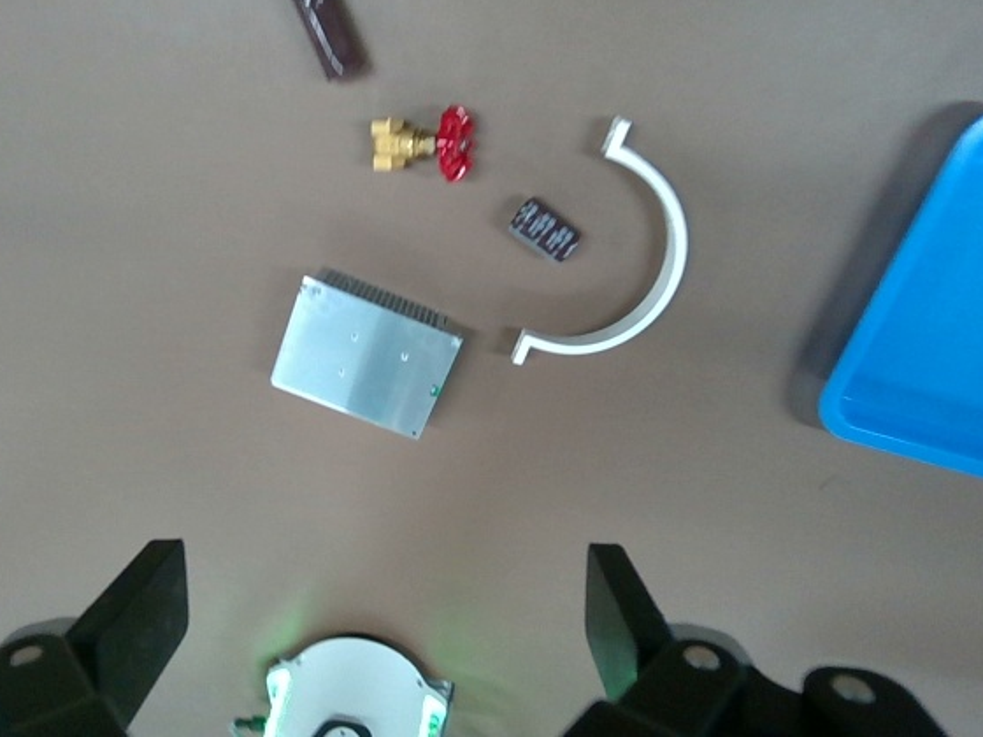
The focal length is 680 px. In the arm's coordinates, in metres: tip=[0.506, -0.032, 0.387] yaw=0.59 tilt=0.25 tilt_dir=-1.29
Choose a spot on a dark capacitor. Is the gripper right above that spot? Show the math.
Dark capacitor: at (548, 230)
Going straight down, the gripper lands at: (453, 241)
Gap right in the picture: about 0.070 m
Gap up in the picture: about 0.013 m
Picture right, in the arm's axes = (cos(yaw), sin(yaw)) = (cos(0.59), sin(0.59)) = (0.831, 0.556)
Picture up, in the arm's axes = (-sin(yaw), cos(yaw)) = (-0.556, 0.831)
Move = gap right * picture right + gap up * picture up = 0.070 * (0.831, 0.556) + 0.013 * (-0.556, 0.831) = (0.051, 0.050) m
New position = tip + move = (0.506, -0.032) + (0.051, 0.050) = (0.557, 0.018) m
Length of the move = sqrt(0.051^2 + 0.050^2) = 0.071 m
Lined up (within 0.02 m)? 0.071 >= 0.02, so no
